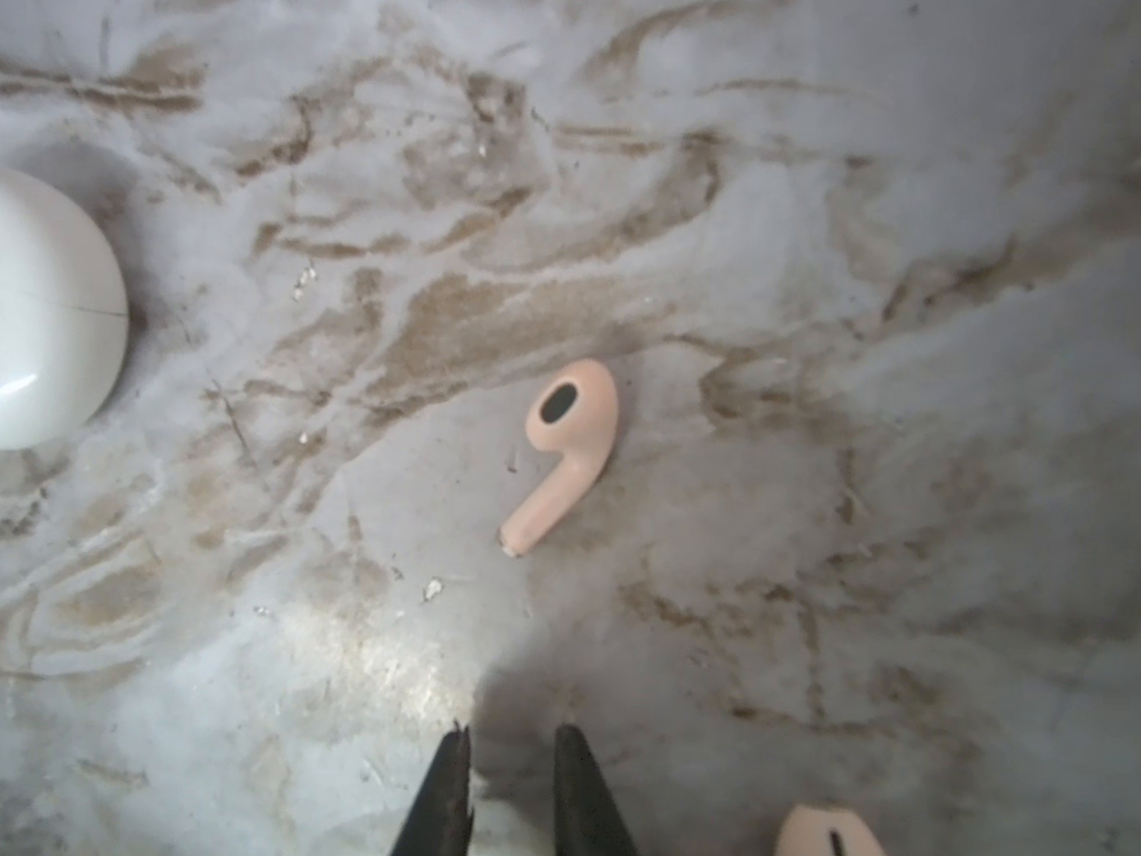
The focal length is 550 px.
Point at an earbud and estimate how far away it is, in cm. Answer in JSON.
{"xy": [571, 421], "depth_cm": 8.0}
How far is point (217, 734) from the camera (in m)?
0.114
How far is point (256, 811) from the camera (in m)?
0.113
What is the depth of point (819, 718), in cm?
8.8
